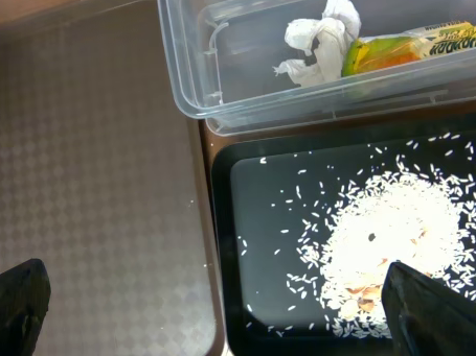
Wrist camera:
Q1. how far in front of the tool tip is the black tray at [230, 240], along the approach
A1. 19.1 cm more.

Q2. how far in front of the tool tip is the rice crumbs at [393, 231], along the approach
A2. 17.0 cm more.

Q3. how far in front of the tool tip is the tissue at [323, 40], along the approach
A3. 23.4 cm more.

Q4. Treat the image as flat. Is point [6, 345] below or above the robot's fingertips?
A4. Point [6, 345] appears below the robot's fingertips in the image.

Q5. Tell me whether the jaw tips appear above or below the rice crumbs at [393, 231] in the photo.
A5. In the photo, the jaw tips are below the rice crumbs at [393, 231].

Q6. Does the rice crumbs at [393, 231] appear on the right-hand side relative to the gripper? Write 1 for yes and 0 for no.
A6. 1

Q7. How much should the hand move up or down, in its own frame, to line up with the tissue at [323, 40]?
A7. It's 5.0 cm up.

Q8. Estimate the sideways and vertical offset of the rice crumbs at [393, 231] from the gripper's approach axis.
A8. It's 15.5 cm right and 10.0 cm down.

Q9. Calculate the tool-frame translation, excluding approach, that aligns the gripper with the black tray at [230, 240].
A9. Go 1.7 cm right and 12.6 cm down.

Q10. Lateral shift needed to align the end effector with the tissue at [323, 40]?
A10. Roughly 9.4 cm right for the tissue at [323, 40].

